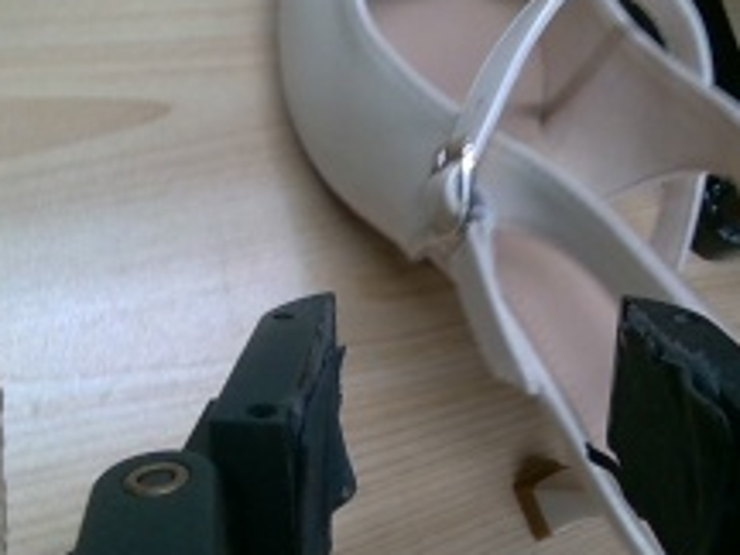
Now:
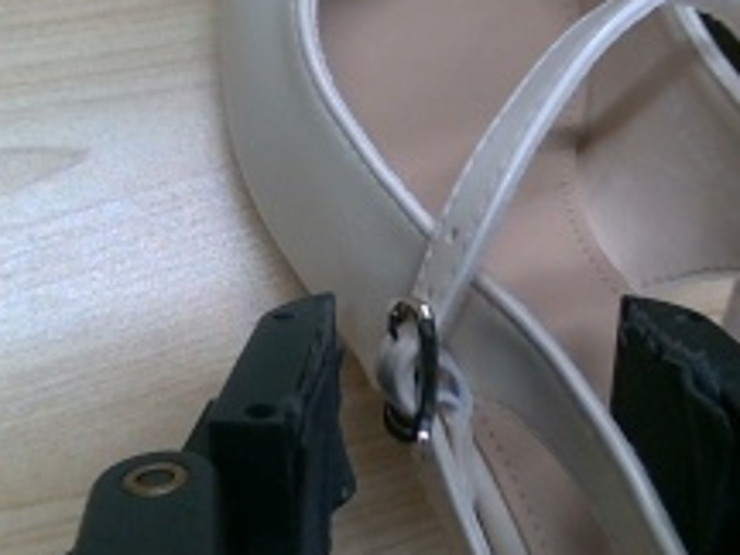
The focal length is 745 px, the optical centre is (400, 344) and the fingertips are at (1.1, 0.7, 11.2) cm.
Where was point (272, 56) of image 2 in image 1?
[327, 22]
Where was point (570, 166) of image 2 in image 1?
[535, 131]
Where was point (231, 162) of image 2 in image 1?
[285, 121]
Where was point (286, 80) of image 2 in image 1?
[338, 36]
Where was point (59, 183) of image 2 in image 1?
[150, 127]
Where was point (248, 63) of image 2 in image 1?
[305, 34]
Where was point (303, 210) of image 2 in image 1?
[348, 142]
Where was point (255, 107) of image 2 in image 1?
[309, 70]
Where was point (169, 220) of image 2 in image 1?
[235, 161]
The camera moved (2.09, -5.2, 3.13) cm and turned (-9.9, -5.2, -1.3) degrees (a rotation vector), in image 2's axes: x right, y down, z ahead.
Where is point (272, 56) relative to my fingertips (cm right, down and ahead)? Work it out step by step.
Same point in image 1: (327, 22)
Lens distortion: small
Without the rotation = (327, 22) rotated by (9.9, 5.2, 1.3) degrees = (401, -144)
Disparity in y = -144 − 56 = -200 px
Pixels from centre = -144 − 344 = -488 px
Depth = (focal length × move down − pixels from centre × move ahead) ÷ disparity = (745 × (-5.2) − (-488) × 3.13) ÷ (-200) = (-3874 − (-1527.44)) ÷ (-200) = -2346.56 ÷ (-200) = 11.7 cm
Right of the camera = (x − centre x) × depth ÷ focal length = (272 − 400) × 11.7 ÷ 745 = -2.0 cm
Down from the camera = (y − centre y) × depth ÷ focal length = (56 − 344) × 11.7 ÷ 745 = -4.5 cm
From the fingertips = (right, down, depth) − fingertips = (-2.0, -4.5, 11.7) − (1.1, 0.7, 11.2) = (-3.1, -5.2, 0.5) cm
Would closing now pinch that exact spot? no
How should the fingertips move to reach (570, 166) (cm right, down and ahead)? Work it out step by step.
Same point in image 1: (535, 131)
Lens distortion: small
Without the rotation = (535, 131) rotated by (9.9, 5.2, 1.3) degrees = (625, -19)
Disparity in y = -19 − 166 = -185 px
Pixels from centre = -19 − 344 = -363 px
Depth = (focal length × move down − pixels from centre × move ahead) ÷ disparity = (745 × (-5.2) − (-363) × 3.13) ÷ (-185) = (-3874 − (-1136.19)) ÷ (-185) = -2737.81 ÷ (-185) = 14.8 cm
Right of the camera = (x − centre x) × depth ÷ focal length = (570 − 400) × 14.8 ÷ 745 = 3.4 cm
Down from the camera = (y − centre y) × depth ÷ focal length = (166 − 344) × 14.8 ÷ 745 = -3.5 cm
From the fingertips = (right, down, depth) − fingertips = (3.4, -3.5, 14.8) − (1.1, 0.7, 11.2) = (2.3, -4.2, 3.6) cm
Would closing now pinch that exact spot? no
